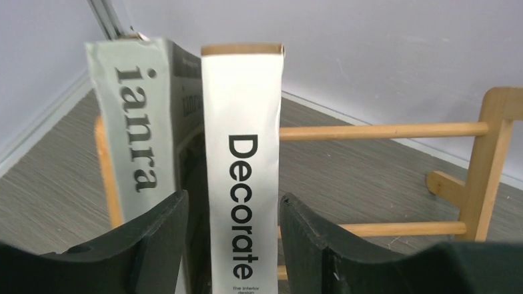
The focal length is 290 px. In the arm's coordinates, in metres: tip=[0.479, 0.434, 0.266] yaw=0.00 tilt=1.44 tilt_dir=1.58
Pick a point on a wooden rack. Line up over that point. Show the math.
Wooden rack: at (470, 195)
Spot straight below the gripper: (232, 199)
Offset right in the picture ≈ 0.260 m
Offset up in the picture ≈ 0.077 m
Picture right, in the arm's axes = (cos(yaw), sin(yaw)) = (cos(0.00), sin(0.00)) = (1.000, 0.000)
Picture up, in the arm's axes = (-sin(yaw), cos(yaw)) = (0.000, 1.000)
Move = offset right · picture right + offset up · picture up = 0.260 · (1.000, 0.000) + 0.077 · (0.000, 1.000) = (0.260, 0.077) m
Target = tip + move = (0.479, 0.434) + (0.260, 0.077) = (0.739, 0.511) m
Length of the move = √(0.260² + 0.077²) = 0.271 m
Already lined up (within 0.02 m)? 0.271 ≥ 0.02, so no
